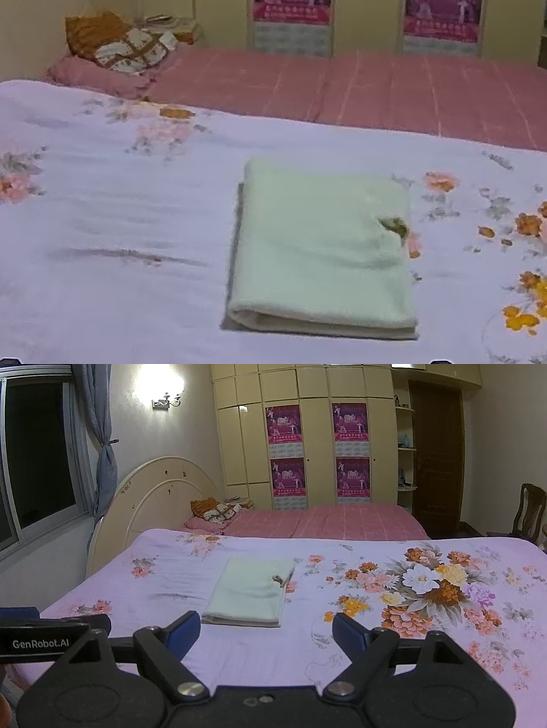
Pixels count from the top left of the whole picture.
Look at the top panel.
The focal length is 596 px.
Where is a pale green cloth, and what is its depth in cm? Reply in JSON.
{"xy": [322, 260], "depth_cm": 60.5}
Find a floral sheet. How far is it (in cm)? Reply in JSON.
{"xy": [100, 247], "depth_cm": 66.6}
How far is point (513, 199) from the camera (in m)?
0.760
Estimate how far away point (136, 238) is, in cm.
68.1
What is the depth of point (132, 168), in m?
0.813
